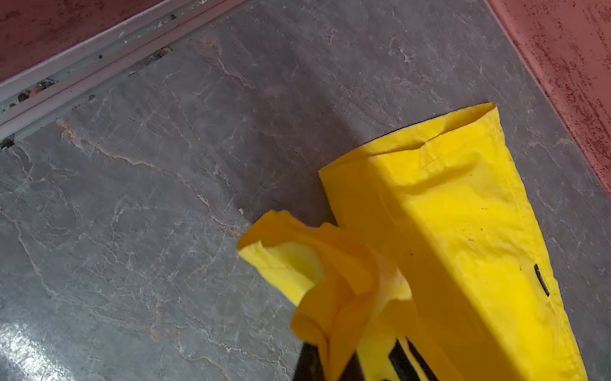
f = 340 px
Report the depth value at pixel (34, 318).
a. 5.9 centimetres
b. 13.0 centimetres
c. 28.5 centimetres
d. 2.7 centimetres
c
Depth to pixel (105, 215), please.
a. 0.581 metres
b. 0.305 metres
b
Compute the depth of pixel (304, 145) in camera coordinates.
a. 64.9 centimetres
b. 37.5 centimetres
b
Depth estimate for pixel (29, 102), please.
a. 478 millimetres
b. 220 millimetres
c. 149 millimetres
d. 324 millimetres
d
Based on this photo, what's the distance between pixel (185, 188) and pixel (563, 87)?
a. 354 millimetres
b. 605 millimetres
b
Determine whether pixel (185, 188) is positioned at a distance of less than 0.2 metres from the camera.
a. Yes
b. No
b
